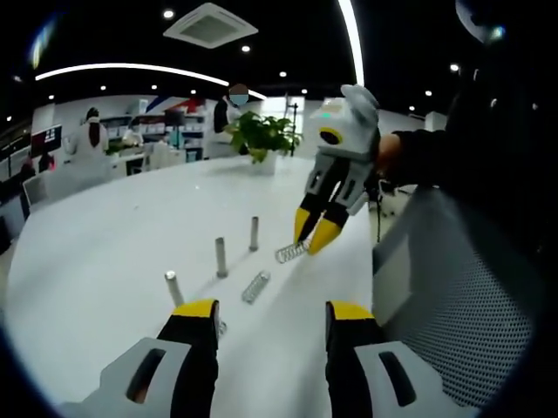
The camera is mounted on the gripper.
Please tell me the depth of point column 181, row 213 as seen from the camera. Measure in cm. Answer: Around 41.7 cm.
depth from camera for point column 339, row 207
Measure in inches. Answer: Around 7.9 in.
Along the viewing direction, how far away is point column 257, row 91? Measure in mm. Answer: Around 4504 mm.
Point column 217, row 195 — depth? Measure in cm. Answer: Around 56.7 cm.
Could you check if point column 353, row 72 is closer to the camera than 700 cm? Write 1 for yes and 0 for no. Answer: 1
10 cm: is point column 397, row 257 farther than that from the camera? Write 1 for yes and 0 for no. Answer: 1
